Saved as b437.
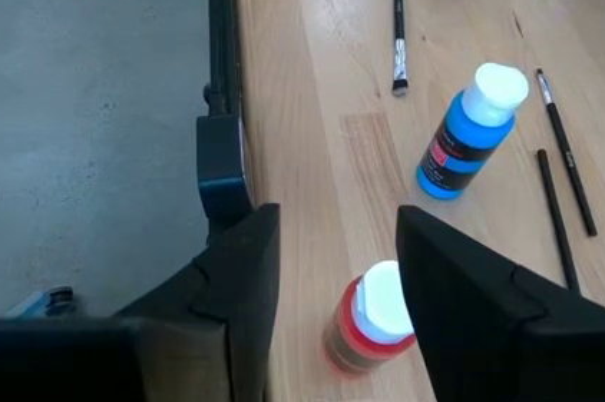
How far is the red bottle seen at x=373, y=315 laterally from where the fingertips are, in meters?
Seen from the wrist camera, the red bottle seen at x=373, y=315 is offset from the fingertips by 0.015 m to the right.
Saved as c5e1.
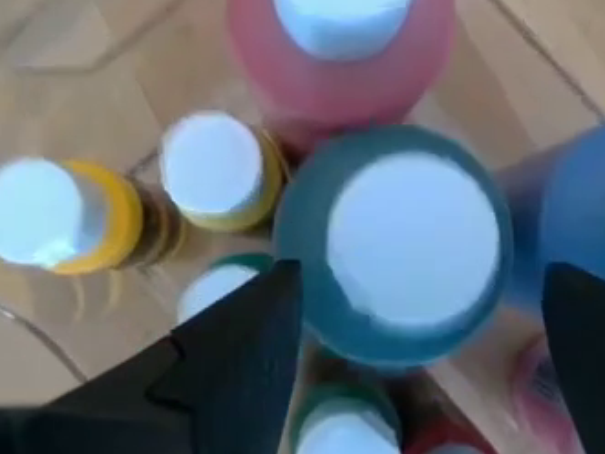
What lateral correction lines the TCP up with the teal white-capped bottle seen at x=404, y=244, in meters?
The lateral offset of the teal white-capped bottle seen at x=404, y=244 from the gripper fingertips is 0.005 m to the left.
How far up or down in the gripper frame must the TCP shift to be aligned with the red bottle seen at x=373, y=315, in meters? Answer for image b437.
Viewed through the wrist-mounted camera, the red bottle seen at x=373, y=315 is displaced vertically from the gripper's boresight by 0.058 m down.
